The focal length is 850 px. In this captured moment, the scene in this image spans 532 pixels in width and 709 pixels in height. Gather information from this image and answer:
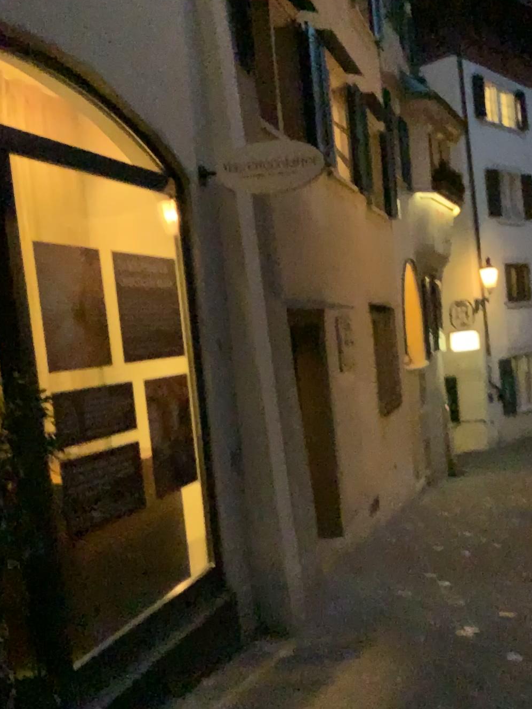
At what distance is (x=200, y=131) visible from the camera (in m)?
5.01

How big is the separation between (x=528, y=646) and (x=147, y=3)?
154 inches

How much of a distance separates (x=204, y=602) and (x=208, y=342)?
1415mm

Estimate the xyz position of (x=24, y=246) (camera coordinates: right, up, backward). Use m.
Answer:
(-0.95, 0.42, -3.44)

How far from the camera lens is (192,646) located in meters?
4.32

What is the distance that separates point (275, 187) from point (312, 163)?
272 mm

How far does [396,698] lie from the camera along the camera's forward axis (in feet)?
12.4

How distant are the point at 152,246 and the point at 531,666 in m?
2.95

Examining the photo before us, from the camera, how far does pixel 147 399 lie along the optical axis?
13.6ft

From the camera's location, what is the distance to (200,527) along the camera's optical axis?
4568mm

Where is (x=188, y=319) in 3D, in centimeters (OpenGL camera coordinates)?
(-41, 19, -460)

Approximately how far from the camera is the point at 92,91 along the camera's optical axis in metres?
3.89

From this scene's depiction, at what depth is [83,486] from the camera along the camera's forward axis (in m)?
3.55

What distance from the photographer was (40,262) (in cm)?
350

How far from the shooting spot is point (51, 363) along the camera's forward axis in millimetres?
3476

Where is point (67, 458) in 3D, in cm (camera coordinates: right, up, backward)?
(-80, -42, -347)
